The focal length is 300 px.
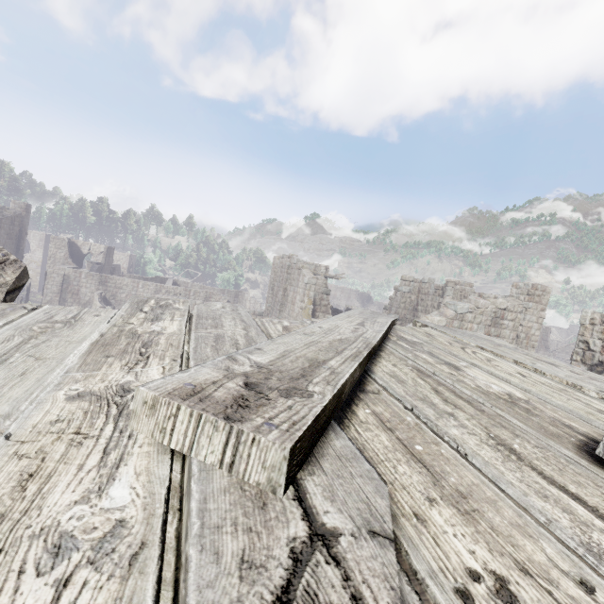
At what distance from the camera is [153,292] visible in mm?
31453

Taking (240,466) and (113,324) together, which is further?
(113,324)

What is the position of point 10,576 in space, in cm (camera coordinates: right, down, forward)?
(-63, 59, 65)

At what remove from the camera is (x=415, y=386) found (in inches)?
80.4

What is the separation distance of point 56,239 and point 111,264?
26.8 feet

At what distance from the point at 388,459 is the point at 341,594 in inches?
29.7

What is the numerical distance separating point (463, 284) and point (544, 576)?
73.0 feet

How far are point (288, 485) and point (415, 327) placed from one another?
344cm

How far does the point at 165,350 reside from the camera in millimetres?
1930

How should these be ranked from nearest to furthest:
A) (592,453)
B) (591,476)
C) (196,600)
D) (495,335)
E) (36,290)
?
(196,600) → (591,476) → (592,453) → (495,335) → (36,290)

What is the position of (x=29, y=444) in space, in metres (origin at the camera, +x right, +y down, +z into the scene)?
(-0.93, 0.48, 1.03)

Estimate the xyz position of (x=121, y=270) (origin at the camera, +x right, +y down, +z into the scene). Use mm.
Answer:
(-34017, -5951, 56844)

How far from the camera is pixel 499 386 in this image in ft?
7.45

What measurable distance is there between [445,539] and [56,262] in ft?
167

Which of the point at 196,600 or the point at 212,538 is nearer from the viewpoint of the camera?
the point at 196,600

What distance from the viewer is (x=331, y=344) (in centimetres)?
196

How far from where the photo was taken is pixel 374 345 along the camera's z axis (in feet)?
7.06

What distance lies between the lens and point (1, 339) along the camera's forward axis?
182 centimetres

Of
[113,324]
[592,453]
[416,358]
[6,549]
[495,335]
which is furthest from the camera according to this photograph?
[495,335]

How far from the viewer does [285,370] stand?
4.43 ft

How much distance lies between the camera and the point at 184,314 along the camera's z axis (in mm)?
2773

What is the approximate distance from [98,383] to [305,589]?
1334mm

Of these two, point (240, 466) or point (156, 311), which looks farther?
point (156, 311)
